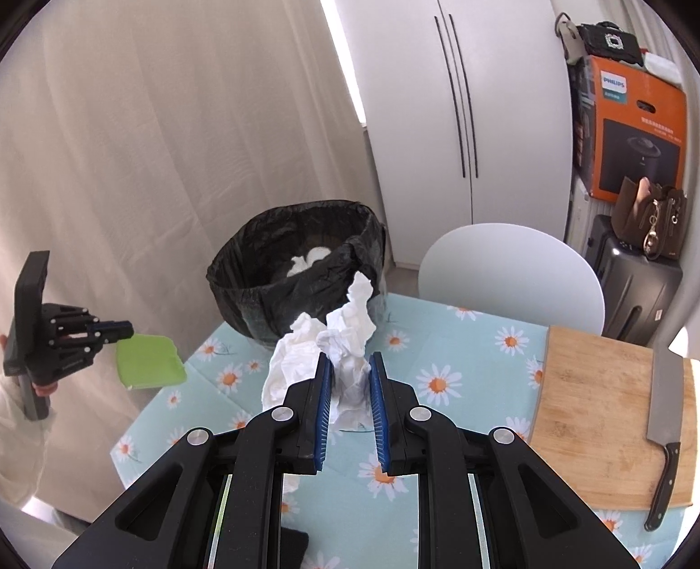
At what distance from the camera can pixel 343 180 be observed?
46.42 inches

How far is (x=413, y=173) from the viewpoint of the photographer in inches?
51.33

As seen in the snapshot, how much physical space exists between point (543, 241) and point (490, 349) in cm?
23.9

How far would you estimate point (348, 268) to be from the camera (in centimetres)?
28.5

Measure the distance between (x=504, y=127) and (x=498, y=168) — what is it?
0.660 feet

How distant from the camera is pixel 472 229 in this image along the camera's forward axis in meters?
0.506

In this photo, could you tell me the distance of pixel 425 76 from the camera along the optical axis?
3.074ft

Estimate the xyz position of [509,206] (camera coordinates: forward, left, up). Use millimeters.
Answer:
(1138, -763, 375)

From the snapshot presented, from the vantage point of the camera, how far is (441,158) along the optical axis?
3.848 feet

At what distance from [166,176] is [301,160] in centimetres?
51.8

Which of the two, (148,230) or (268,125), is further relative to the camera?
(268,125)

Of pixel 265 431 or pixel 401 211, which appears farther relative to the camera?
pixel 401 211

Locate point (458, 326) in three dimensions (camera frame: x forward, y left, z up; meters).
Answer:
(0.410, -0.171, -0.065)

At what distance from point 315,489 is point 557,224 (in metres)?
1.392

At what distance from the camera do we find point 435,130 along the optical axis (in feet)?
3.593

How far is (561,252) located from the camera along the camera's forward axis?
1.289 ft

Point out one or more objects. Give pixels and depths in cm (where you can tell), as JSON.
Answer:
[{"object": "knife", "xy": [661, 425]}, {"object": "crumpled white tissue", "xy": [346, 340], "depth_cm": 11.8}]

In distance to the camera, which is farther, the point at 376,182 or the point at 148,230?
the point at 376,182
